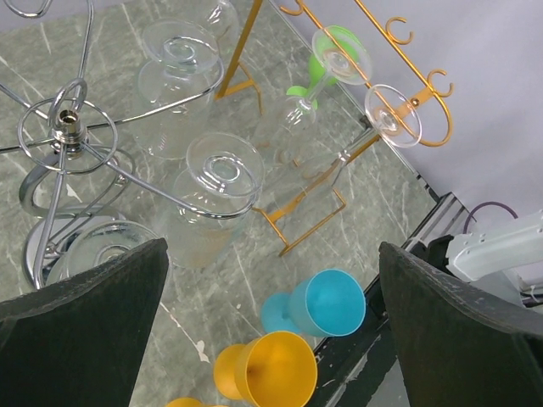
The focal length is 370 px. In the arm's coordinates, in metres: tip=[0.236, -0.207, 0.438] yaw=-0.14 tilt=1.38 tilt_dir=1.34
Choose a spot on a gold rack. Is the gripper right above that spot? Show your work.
Gold rack: pixel (428, 92)
Spot straight below the gripper: (153, 349)
Error right in the picture ≈ 0.215 m
Error up in the picture ≈ 0.245 m
Picture right, in the arm's axes = (cos(yaw), sin(yaw)) = (cos(-0.14), sin(-0.14)) = (0.990, -0.140)
Picture up, in the arm's axes = (-sin(yaw), cos(yaw)) = (0.140, 0.990)
Move = error right × picture right + error up × picture up = 0.215 × (0.990, -0.140) + 0.245 × (0.140, 0.990) = (0.247, 0.212) m
Target = tip + move = (0.236, -0.207) + (0.247, 0.212) = (0.483, 0.005) m
Distance to move = √(0.247² + 0.212²) = 0.326 m
Lined up (within 0.02 m)? 0.326 ≥ 0.02, so no
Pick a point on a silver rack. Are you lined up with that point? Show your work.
Silver rack: pixel (66, 139)
Spot straight below the gripper: (153, 349)
Error right in the picture ≈ -0.103 m
Error up in the picture ≈ 0.088 m
Picture right, in the arm's axes = (cos(yaw), sin(yaw)) = (cos(-0.14), sin(-0.14)) = (0.990, -0.140)
Picture up, in the arm's axes = (-sin(yaw), cos(yaw)) = (0.140, 0.990)
Move = error right × picture right + error up × picture up = -0.103 × (0.990, -0.140) + 0.088 × (0.140, 0.990) = (-0.090, 0.102) m
Target = tip + move = (0.236, -0.207) + (-0.090, 0.102) = (0.146, -0.105) m
Distance to move = √((-0.090)² + 0.102²) = 0.136 m
Lined up (within 0.02 m)? 0.136 ≥ 0.02, so no
